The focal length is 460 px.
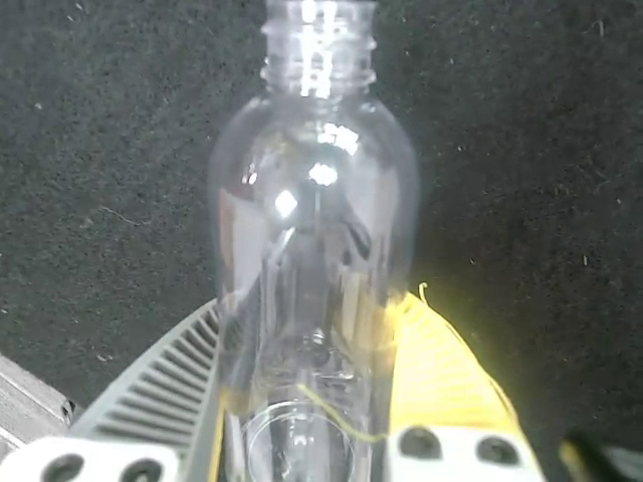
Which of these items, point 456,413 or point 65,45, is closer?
point 456,413

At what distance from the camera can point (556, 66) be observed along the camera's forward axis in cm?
13.7

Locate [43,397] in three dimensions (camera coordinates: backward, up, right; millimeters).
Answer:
(-191, -68, -111)

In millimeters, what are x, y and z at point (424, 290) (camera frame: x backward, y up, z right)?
(-164, -20, 41)

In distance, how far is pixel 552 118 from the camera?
0.465 ft

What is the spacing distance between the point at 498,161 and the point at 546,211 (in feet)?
0.078

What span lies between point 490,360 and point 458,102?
9.6 centimetres

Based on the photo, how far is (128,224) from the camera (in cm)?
16.3

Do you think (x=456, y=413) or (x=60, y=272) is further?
(x=60, y=272)

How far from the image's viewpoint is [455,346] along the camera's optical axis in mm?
101

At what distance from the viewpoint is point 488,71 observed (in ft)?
0.454

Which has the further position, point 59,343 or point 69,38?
point 59,343

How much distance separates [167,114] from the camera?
5.84 inches

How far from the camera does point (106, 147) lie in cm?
15.3

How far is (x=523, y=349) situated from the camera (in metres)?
0.170

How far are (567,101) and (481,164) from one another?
0.030m

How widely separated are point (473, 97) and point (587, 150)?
4.0 centimetres
